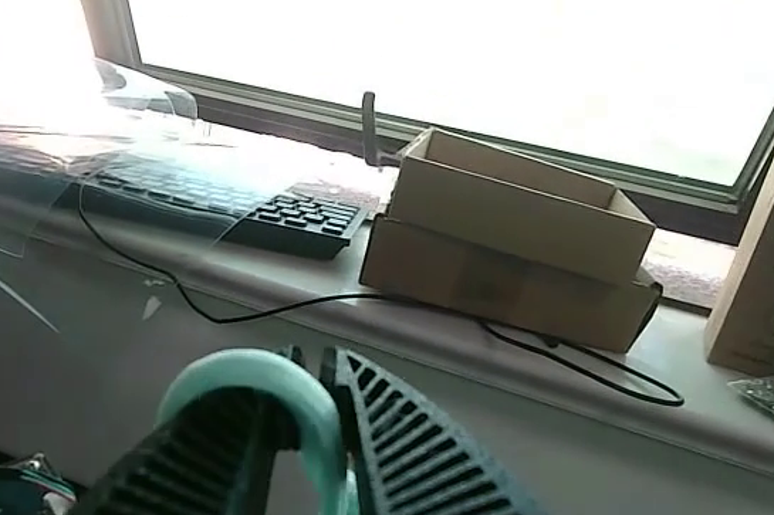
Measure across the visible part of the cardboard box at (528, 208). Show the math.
Physical size ~ 13.3 cm
Endpoints: (401, 169), (647, 245)
Size in the image = sqrt((647 - 401)**2 + (245 - 169)**2) = 257 px
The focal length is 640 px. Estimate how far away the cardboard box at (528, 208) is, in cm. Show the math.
Depth = focal length * physical size / size in the image = 640 * 13.3 / 257 = 33.1 cm
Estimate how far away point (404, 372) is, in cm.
37.3
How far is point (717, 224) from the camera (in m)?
0.584
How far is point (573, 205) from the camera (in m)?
0.333
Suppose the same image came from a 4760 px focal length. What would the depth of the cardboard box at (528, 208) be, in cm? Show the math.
Depth = focal length * physical size / size in the image = 4760 * 13.3 / 257 = 246.3 cm
